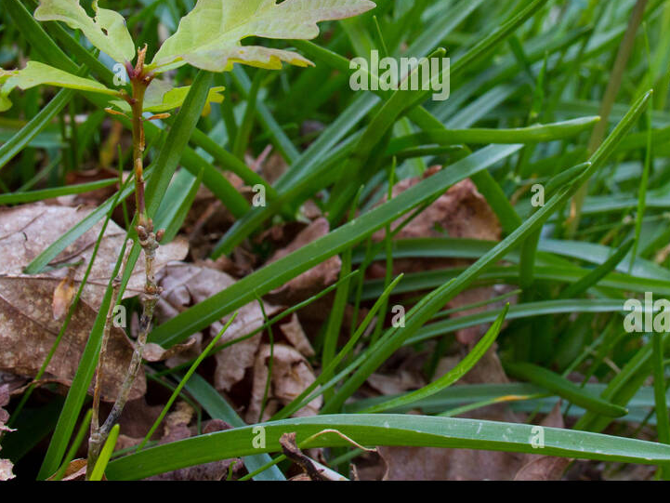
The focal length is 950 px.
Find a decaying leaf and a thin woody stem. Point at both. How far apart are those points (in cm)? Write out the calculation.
Decaying leaf: pixel (25, 300), depth ≈ 27.6 cm
Thin woody stem: pixel (150, 262), depth ≈ 22.0 cm
Gap in the image plane ≈ 5.4 cm
Depth gap = 27.6 − 22.0 = 5.6 cm
Total distance = √(gap in the image plane² + depth gap²) = √(5.4² + 5.6²) = 7.8 cm
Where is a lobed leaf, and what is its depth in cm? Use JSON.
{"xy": [273, 17], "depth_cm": 21.3}
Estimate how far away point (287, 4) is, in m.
0.217
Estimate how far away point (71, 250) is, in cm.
29.0
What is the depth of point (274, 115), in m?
0.383
